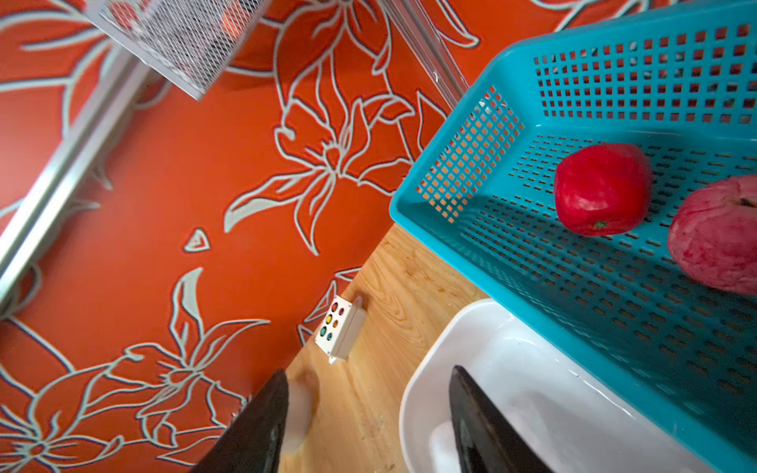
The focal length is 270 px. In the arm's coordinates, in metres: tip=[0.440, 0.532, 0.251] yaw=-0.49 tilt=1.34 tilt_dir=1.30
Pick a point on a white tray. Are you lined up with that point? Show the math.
White tray: at (584, 431)
Spot straight below the gripper: (560, 460)
Error right in the picture ≈ 0.025 m
Error up in the picture ≈ 0.015 m
Picture right, in the arm's axes = (cos(yaw), sin(yaw)) = (cos(-0.49), sin(-0.49)) = (0.882, -0.471)
Picture up, in the arm's axes = (-sin(yaw), cos(yaw)) = (0.471, 0.882)
Move = error right * picture right + error up * picture up = 0.025 * (0.882, -0.471) + 0.015 * (0.471, 0.882) = (0.029, 0.001) m
Target = tip + move = (0.440, 0.532) + (0.029, 0.001) = (0.469, 0.533) m
Distance to move = sqrt(0.029^2 + 0.001^2) = 0.029 m
Lined up (within 0.02 m)? 0.029 >= 0.02, so no
